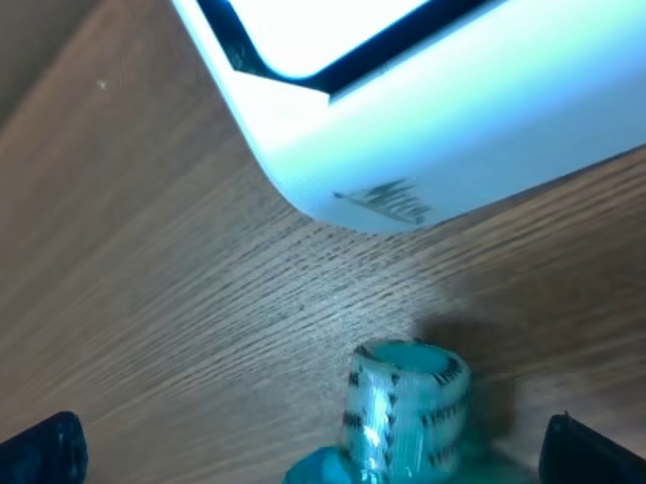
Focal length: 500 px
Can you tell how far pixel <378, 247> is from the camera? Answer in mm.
around 164 mm

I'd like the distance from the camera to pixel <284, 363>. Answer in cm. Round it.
around 19 cm

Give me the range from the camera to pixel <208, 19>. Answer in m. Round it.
around 0.10 m

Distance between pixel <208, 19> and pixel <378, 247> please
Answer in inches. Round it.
around 3 in

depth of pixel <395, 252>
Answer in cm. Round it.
around 16 cm

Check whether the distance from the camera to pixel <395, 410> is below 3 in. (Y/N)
N

